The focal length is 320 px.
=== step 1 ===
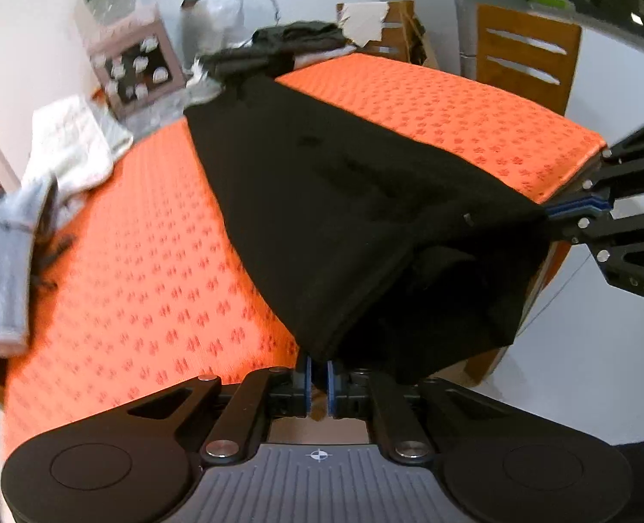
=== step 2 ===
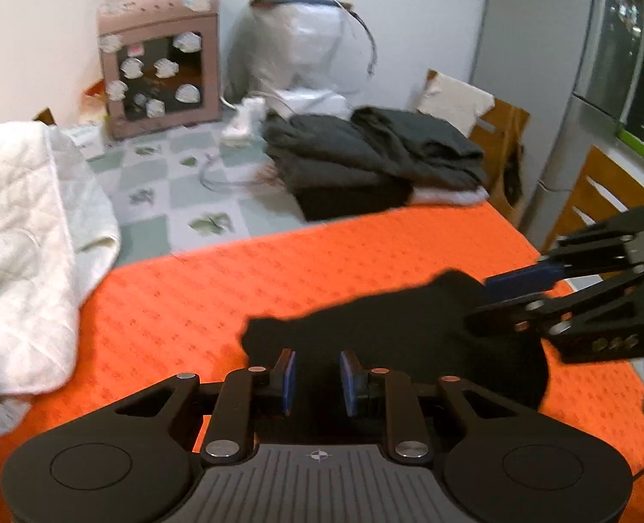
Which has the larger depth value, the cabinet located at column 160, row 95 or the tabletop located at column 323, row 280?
The cabinet.

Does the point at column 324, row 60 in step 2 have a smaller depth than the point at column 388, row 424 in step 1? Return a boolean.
False

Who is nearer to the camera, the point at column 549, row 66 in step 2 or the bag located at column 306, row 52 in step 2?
The bag located at column 306, row 52 in step 2.

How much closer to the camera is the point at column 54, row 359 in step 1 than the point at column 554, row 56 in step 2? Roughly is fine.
52 centimetres.

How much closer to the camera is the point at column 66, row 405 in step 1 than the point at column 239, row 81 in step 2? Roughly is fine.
60 centimetres.

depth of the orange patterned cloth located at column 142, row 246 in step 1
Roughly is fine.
31 centimetres.

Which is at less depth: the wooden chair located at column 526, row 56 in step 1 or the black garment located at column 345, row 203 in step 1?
The black garment.

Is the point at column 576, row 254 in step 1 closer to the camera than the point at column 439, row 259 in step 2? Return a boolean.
False

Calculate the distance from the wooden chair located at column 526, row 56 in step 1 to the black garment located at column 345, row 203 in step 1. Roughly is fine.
110 centimetres.

